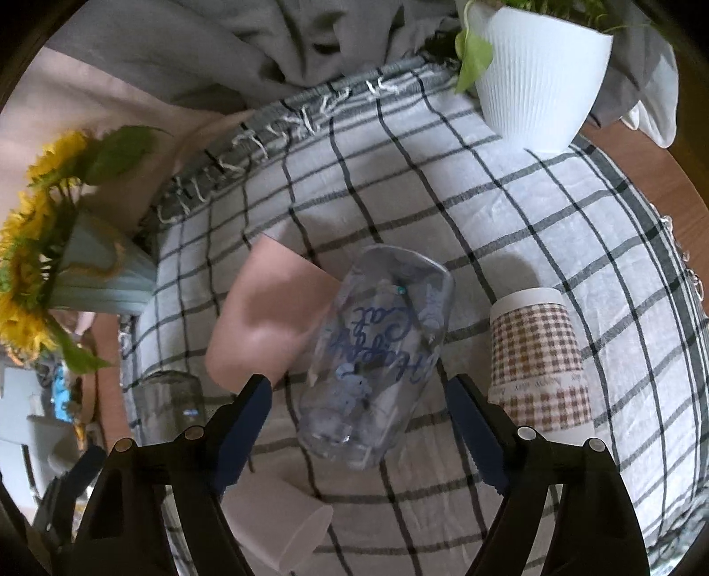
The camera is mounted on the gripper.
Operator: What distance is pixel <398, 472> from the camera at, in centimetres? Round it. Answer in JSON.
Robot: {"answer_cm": 17}
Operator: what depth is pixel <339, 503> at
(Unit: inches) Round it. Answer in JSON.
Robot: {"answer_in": 7}
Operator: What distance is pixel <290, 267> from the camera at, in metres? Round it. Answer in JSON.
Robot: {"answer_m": 0.16}
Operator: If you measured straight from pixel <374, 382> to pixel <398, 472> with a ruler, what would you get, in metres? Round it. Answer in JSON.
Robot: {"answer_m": 0.09}
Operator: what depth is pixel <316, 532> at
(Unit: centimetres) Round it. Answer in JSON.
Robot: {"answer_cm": 15}
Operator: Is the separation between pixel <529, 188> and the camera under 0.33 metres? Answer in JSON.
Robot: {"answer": true}
